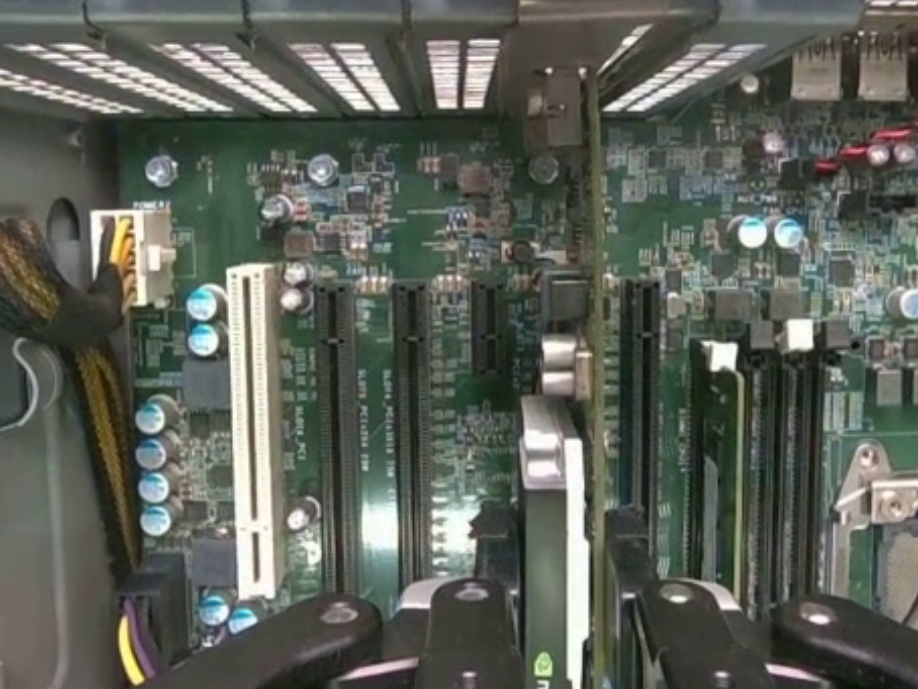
far object the green motherboard @ [417, 207] vs the gpu @ [555, 532]: green motherboard
the white connector strip @ [255, 421] span across (meters): 0.013
the white connector strip @ [255, 421] size along longest axis (meters): 0.086
